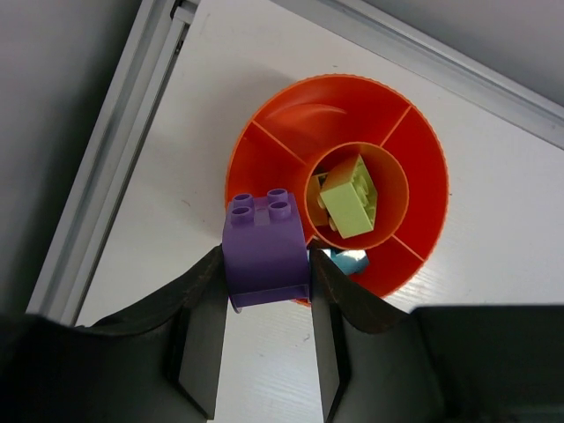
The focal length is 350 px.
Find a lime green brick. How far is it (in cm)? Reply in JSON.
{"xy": [349, 194], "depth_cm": 18.7}
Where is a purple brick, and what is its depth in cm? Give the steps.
Pixel: (265, 253)
Edges: (223, 253), (304, 242)
Apparent size = √((304 − 223)² + (253 − 242)²) = 82 px
Physical size ≈ 3.2 cm
Depth = focal length × physical size ÷ apparent size = 350 × 3.2 ÷ 82 = 13.7 cm
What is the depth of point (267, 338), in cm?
31.3
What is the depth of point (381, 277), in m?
0.242
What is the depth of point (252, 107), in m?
0.294
